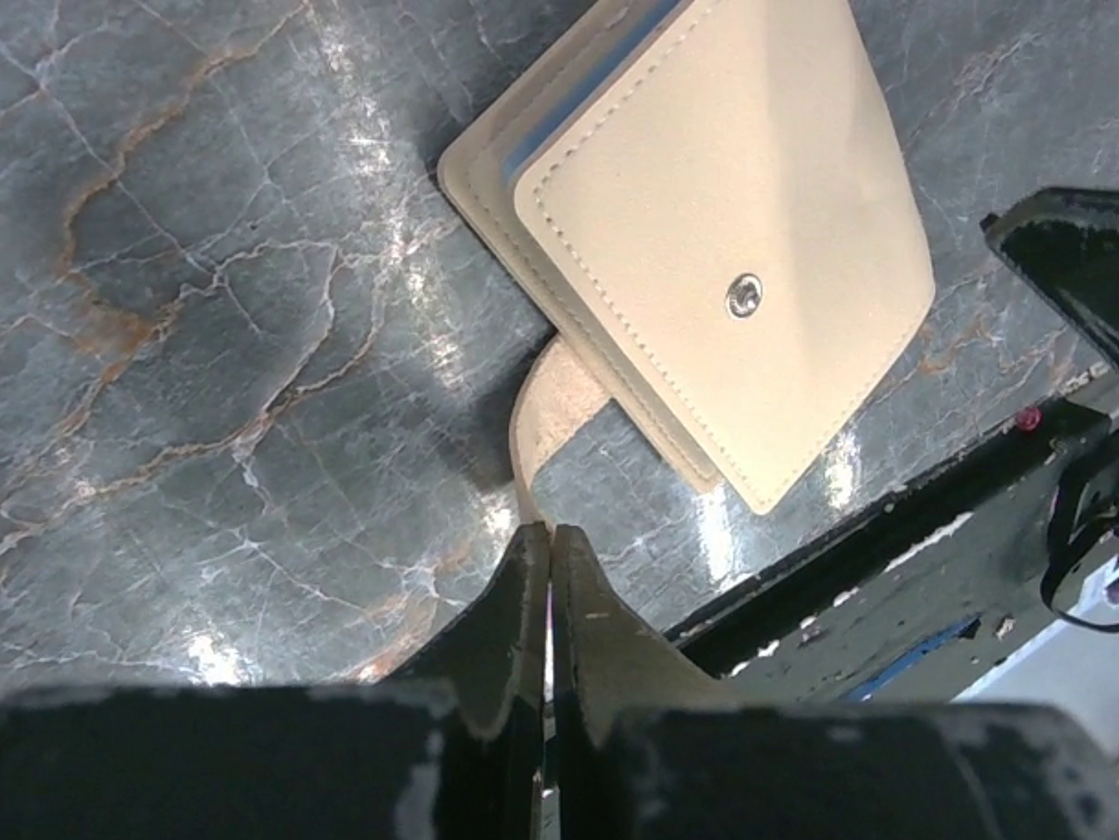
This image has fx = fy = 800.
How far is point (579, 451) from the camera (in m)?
0.178
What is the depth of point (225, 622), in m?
0.153
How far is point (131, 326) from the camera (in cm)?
12.1
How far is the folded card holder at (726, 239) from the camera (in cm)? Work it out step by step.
Real span ≈ 7.9 cm
Edge pixels: (578, 357), (873, 76)
Span in pixels = sqrt((873 - 578)^2 + (357 - 76)^2) = 407 px
Distance = focal length * real span / span in pixels = 800 * 7.9 / 407 = 15.5 cm
